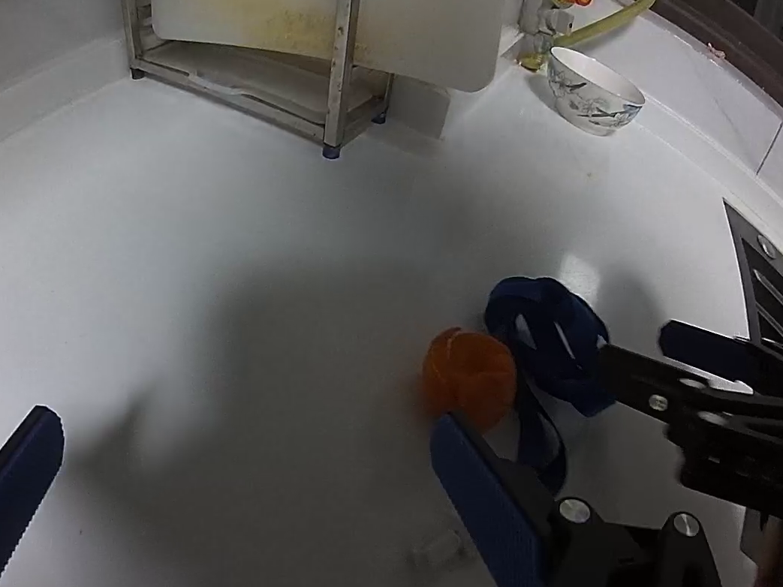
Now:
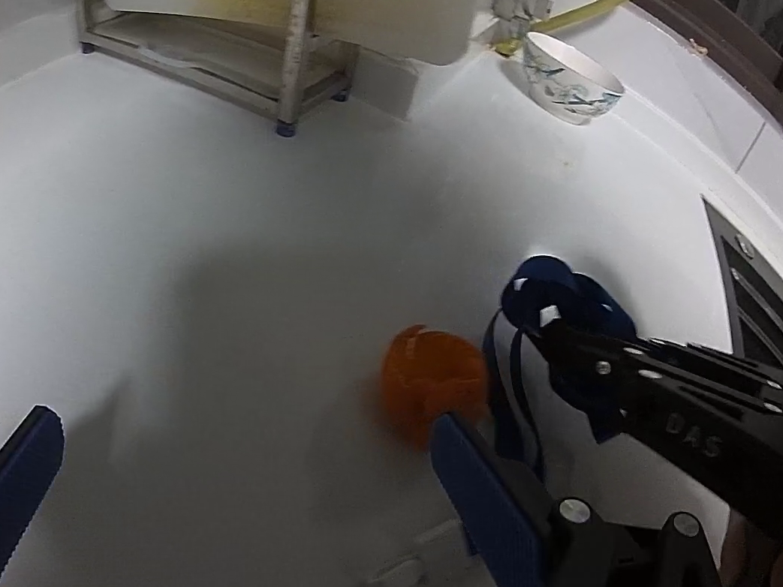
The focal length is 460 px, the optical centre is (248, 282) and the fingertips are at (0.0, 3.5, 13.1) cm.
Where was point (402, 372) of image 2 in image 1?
[441, 370]
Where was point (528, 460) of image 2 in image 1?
[547, 456]
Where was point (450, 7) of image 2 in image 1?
[477, 39]
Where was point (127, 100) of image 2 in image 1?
[178, 124]
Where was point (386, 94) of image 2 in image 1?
[421, 115]
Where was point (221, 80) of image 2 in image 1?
[269, 106]
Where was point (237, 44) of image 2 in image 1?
[283, 71]
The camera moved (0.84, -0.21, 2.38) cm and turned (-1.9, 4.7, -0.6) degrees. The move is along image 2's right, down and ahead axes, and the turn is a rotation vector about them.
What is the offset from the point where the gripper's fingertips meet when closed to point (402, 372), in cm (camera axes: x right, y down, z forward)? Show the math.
Match in image 1: (441, 370)
Lens distortion: too large to triangulate
Depth ~ 15.3 cm
Right of the camera ~ 5.4 cm
Down from the camera ~ 3.2 cm
From the fingertips = (right, down, depth) - fingertips = (5.4, 3.2, 15.3) - (0.0, 3.5, 13.1) = (5.4, -0.3, 2.2) cm
Would closing now pinch that exact spot? no
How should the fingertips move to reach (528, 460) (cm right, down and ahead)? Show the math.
Match in image 1: (547, 456)
Lens distortion: too large to triangulate
Depth ~ 15.1 cm
Right of the camera ~ 11.3 cm
Down from the camera ~ 7.2 cm
From the fingertips = (right, down, depth) - fingertips = (11.3, 7.2, 15.1) - (0.0, 3.5, 13.1) = (11.3, 3.7, 2.0) cm
Would closing now pinch that exact spot? no
